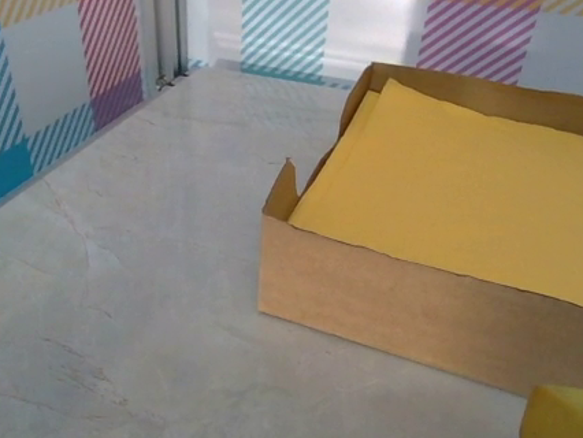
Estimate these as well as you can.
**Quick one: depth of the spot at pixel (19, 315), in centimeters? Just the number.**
24.2

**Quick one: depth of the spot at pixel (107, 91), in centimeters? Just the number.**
50.7

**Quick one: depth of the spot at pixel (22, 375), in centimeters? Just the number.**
21.5

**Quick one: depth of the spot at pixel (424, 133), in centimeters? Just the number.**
34.5

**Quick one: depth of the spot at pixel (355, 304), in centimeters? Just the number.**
22.9

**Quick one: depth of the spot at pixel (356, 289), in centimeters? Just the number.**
22.4

